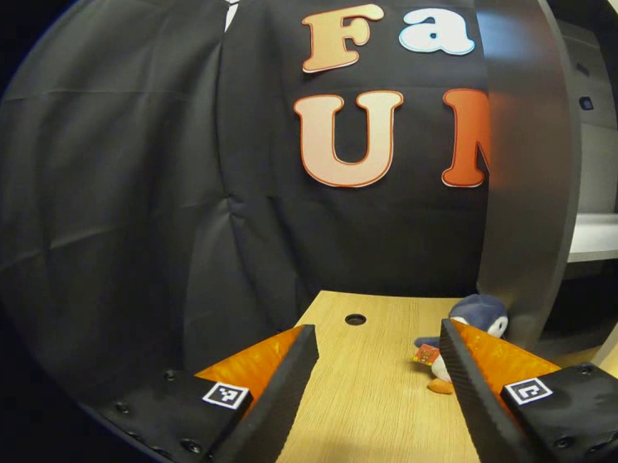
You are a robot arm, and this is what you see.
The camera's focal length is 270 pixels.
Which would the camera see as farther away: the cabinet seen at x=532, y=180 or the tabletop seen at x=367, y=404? tabletop
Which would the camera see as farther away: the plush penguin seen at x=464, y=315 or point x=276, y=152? point x=276, y=152
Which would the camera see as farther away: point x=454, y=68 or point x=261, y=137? point x=261, y=137
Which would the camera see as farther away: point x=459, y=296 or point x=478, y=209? point x=459, y=296
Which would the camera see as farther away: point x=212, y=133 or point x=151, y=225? point x=212, y=133
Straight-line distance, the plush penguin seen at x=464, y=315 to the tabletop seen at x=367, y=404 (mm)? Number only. 257
